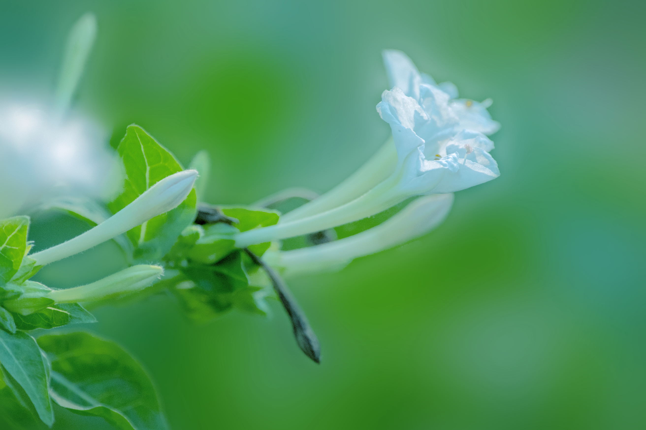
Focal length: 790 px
**which is deeper the green leaf @ 141,180 or the pale green floral tube @ 369,238**
pale green floral tube

**I need the width of the flower cluster @ 398,166. I need it in cm. A rough figure will do. Number only.**
2

**What's the biggest dimension of the pale green floral tube @ 369,238 in cm? A rough figure will do. Number only.**
4

**What's the end-to-end length of the flower cluster @ 398,166 in cm? A rough figure will do. Number only.**
5

**What is the distance between the camera and the flower cluster @ 398,166 in cm? A rough figure will do. Number only.**
13

